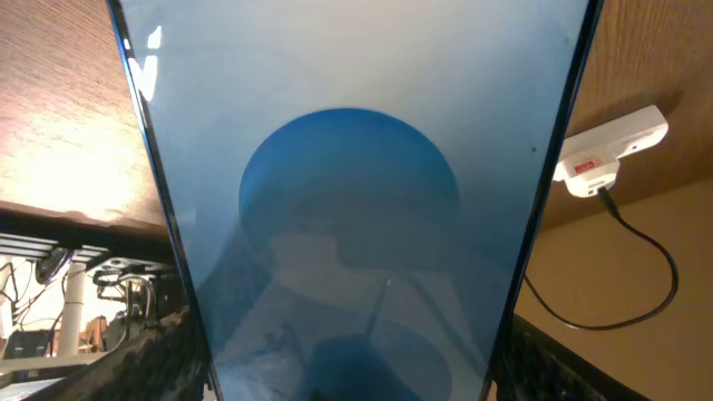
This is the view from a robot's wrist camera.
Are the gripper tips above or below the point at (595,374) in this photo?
above
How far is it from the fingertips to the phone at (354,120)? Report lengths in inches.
about 2.2 in
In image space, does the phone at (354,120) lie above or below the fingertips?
above
